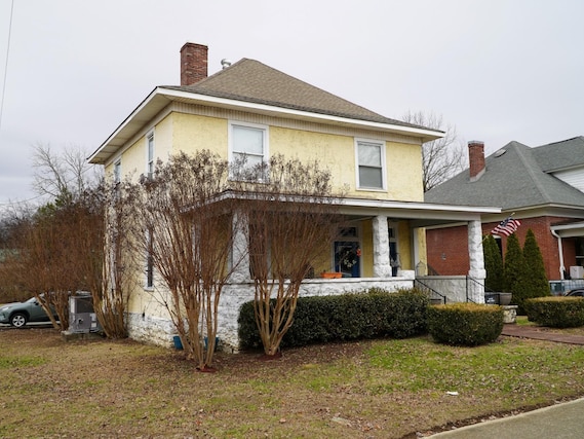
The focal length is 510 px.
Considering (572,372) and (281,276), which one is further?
(281,276)

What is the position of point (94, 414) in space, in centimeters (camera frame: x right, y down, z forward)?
(-258, 255, 666)

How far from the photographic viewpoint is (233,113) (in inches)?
535

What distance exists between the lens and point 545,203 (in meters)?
21.2

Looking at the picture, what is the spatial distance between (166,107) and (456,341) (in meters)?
8.92

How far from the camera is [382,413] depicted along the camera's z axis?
21.6 feet

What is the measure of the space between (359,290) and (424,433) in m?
7.09

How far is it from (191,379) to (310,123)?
28.1ft

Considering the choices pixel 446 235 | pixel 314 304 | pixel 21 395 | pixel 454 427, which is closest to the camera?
pixel 454 427

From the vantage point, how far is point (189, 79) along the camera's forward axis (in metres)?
15.8

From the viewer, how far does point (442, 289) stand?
15990mm

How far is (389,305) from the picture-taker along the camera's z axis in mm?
12352

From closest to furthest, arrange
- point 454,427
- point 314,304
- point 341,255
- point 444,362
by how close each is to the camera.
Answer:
point 454,427 → point 444,362 → point 314,304 → point 341,255

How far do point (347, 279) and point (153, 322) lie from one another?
207 inches

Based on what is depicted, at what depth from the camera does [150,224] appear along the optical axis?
372 inches

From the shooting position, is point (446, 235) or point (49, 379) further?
point (446, 235)

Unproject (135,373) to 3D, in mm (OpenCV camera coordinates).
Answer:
(-2868, 2828, 9369)

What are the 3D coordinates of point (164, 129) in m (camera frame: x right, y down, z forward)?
(-3.31, -2.35, 13.29)

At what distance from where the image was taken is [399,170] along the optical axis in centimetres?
1628

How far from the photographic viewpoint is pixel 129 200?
37.1 feet

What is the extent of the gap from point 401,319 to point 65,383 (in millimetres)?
7525

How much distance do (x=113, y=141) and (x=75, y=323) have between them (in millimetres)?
5865

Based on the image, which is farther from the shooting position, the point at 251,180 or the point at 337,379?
the point at 251,180
